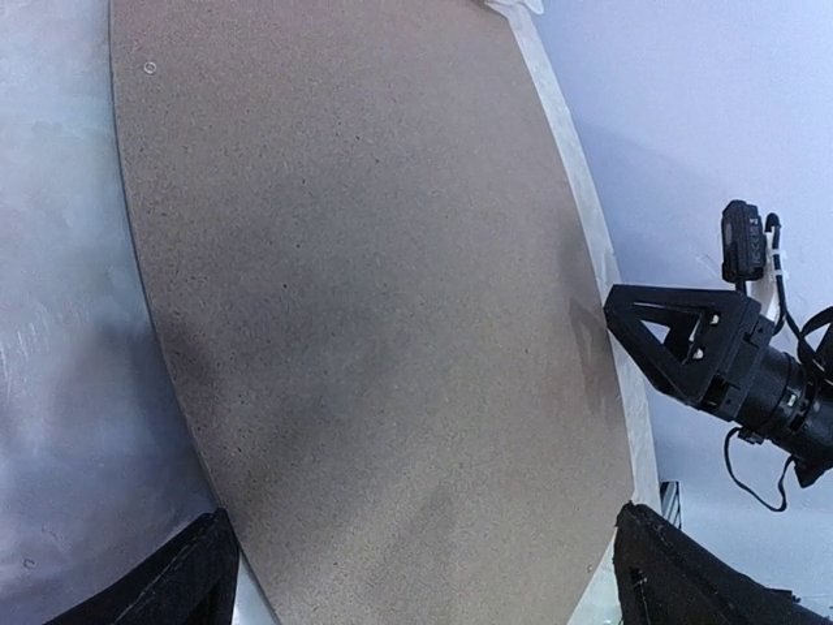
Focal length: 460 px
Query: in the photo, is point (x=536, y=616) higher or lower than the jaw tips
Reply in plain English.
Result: In the photo, point (x=536, y=616) appears lower than the jaw tips.
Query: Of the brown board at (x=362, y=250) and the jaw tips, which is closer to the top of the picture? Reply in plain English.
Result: The brown board at (x=362, y=250) is nearer the top of the picture than the jaw tips.
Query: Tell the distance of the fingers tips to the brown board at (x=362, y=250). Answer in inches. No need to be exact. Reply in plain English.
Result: That's about 4 in.
